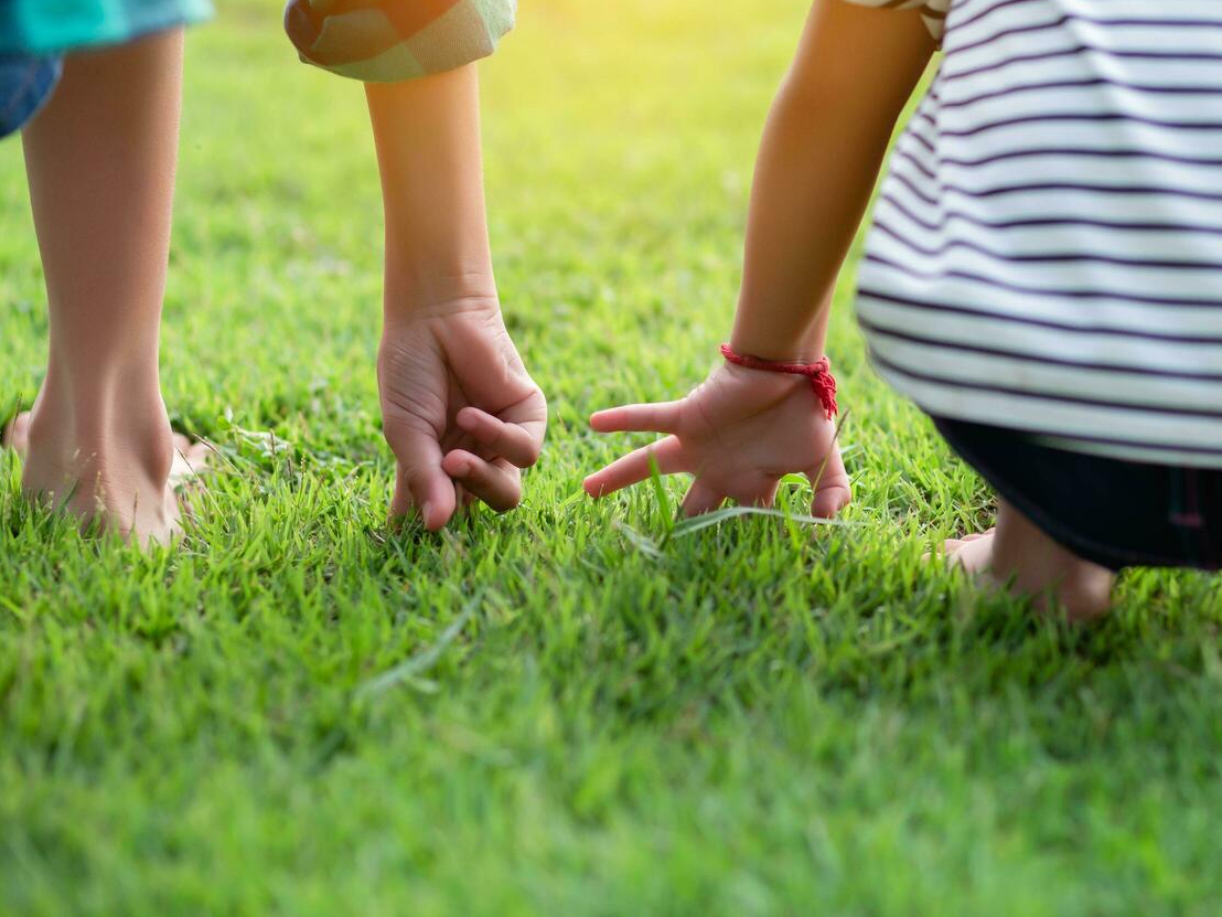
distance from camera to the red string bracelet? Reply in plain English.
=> It's about 931 mm away.
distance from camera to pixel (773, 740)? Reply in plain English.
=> It's about 771 mm away.
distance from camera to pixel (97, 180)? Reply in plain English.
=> It's about 931 mm away.
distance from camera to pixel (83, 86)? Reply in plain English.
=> It's about 920 mm away.
